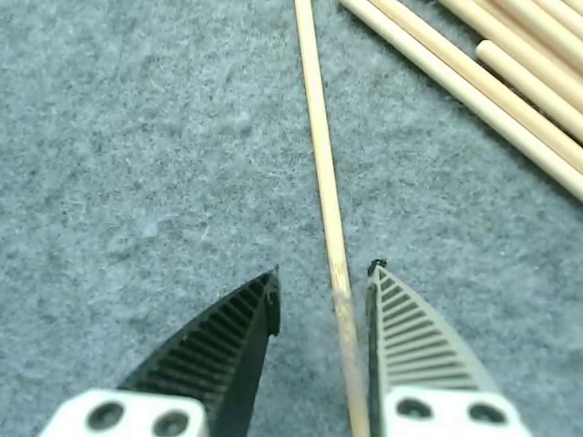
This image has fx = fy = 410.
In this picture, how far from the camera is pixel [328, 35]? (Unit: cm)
That's 14.3cm.

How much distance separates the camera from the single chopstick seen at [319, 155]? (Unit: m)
Looks like 0.138m.

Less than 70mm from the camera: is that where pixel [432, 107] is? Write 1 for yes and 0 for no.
0

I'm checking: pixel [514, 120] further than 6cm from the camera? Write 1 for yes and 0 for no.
1

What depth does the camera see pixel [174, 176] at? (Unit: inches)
Its depth is about 5.8in.

